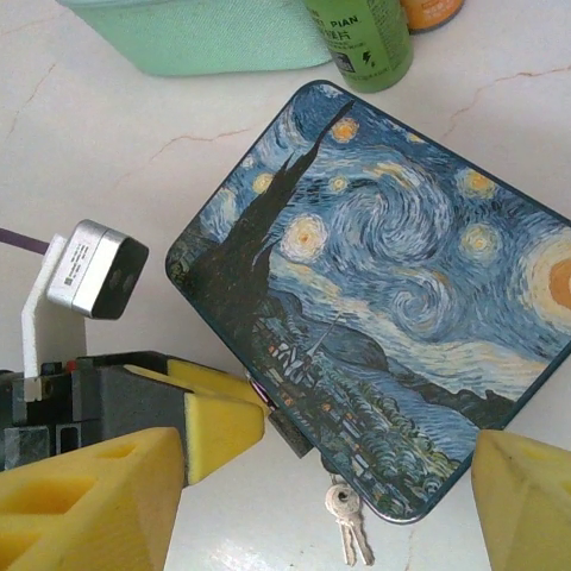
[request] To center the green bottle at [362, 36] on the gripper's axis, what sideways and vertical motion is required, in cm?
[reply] Move the gripper 2.0 centimeters to the right and 8.1 centimeters up.
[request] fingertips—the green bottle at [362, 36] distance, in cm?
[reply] It's 24.4 centimeters.
